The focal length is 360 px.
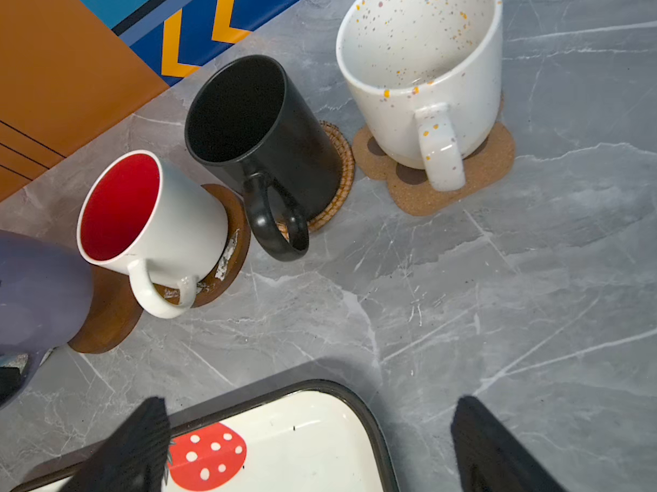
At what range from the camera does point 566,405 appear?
206 millimetres

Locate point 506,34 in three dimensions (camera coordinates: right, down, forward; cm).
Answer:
(14.3, -15.9, 28.2)

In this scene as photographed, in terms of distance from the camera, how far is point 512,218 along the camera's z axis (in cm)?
24.2

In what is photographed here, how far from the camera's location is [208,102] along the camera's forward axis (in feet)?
0.822

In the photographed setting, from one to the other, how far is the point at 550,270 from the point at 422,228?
0.080 m

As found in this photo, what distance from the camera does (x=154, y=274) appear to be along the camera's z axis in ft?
0.870

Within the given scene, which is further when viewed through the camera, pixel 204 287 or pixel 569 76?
pixel 204 287

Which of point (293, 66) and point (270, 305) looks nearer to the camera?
point (270, 305)

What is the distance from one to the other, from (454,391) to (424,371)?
0.019 m

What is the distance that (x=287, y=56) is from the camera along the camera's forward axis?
1.238ft

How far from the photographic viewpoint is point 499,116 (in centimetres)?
26.5

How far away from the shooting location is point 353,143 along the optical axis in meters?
0.301

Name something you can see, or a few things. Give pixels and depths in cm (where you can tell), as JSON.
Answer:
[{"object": "red-inside white mug", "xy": [168, 225], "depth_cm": 25.1}, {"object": "tan rattan coaster", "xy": [347, 162], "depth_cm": 29.9}, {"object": "black mug", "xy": [258, 129]}, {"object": "lilac-outside white mug", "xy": [5, 292], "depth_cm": 24.4}, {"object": "brown paw-print coaster", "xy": [482, 168], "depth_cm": 25.1}, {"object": "speckled white mug", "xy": [426, 62], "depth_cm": 26.6}]

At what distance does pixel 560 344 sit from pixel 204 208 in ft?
0.826

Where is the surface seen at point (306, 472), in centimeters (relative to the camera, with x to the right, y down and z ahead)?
(-1.5, 13.1, 24.2)

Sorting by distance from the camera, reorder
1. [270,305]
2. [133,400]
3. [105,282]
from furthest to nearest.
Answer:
[105,282] → [133,400] → [270,305]

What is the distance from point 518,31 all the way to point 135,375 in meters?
0.417

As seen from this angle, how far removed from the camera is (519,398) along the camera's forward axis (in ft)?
0.703
